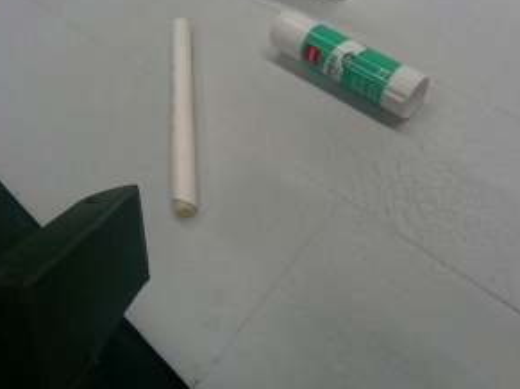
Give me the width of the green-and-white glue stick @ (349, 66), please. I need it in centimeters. approx. 2.3 centimeters
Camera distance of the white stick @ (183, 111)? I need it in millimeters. approx. 225 millimeters
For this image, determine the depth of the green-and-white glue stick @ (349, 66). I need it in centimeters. approx. 21.0 centimeters
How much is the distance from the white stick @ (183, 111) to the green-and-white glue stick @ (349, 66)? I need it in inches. approx. 3.9 inches
